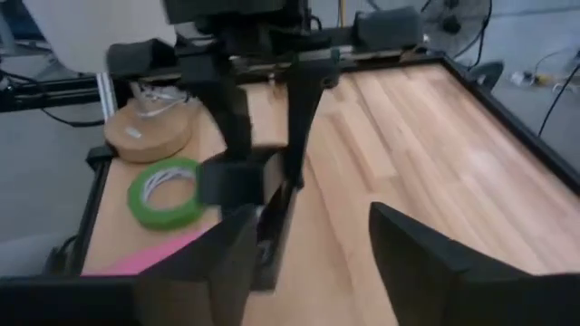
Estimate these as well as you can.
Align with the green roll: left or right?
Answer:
I'm going with left.
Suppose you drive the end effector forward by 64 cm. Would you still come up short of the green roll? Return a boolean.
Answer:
False
